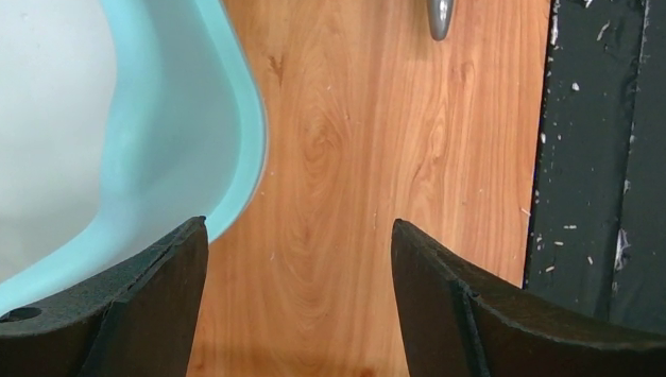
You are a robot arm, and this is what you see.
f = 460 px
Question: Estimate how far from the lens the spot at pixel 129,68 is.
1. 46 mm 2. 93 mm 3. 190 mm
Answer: 3

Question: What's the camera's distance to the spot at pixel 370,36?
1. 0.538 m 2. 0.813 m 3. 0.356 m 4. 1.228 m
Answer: 3

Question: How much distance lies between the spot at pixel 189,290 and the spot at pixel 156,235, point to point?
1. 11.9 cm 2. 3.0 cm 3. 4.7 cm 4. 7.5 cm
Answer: 1

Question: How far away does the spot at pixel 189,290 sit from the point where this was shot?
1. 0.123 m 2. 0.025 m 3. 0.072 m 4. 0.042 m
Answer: 1

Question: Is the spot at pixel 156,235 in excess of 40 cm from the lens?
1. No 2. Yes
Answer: 1

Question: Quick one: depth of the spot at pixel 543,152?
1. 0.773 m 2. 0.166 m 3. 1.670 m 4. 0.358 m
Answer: 4

